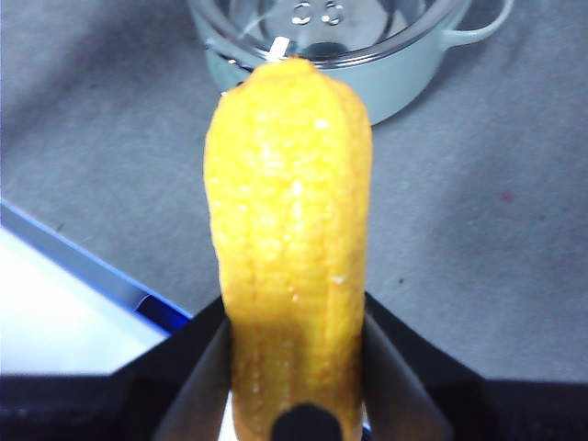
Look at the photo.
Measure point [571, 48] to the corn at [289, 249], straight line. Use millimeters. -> approx 484 mm
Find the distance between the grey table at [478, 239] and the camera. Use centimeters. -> About 40.2 cm from the camera.
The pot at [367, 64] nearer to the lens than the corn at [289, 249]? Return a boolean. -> False
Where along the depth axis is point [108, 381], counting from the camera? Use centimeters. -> Depth: 5.7 cm.
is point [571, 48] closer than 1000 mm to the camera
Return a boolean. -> True
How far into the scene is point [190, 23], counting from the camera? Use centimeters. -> Its depth is about 47.2 cm.
